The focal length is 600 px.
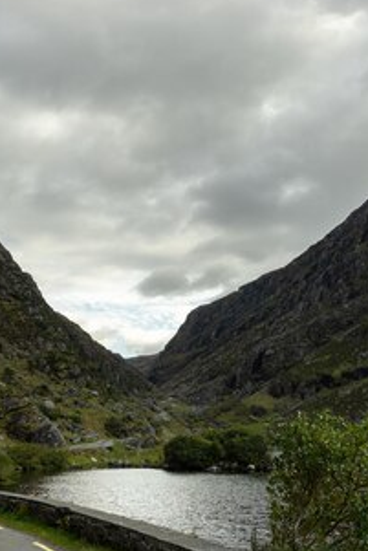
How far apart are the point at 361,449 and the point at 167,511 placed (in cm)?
5142

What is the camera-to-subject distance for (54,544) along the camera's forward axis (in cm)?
2137

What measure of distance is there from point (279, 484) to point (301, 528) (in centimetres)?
199

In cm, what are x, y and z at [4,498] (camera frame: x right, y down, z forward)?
(-975, 1221, 3109)

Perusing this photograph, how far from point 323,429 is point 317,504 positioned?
8.70 ft

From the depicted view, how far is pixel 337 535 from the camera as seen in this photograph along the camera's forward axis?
822 inches

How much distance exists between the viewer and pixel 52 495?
242 feet

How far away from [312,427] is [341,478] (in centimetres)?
201

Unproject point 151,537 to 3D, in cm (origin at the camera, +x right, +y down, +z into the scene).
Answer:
(-93, 748, 1650)

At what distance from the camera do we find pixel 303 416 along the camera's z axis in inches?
921

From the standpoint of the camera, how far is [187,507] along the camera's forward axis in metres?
70.0

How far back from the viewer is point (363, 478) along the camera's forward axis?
20477mm

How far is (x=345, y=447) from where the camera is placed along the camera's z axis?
67.8ft

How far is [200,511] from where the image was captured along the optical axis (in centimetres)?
6684

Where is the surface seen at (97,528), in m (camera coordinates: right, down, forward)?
(-3.05, 9.02, 20.50)

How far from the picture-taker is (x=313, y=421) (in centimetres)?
2219

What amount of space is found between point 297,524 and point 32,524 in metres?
12.2
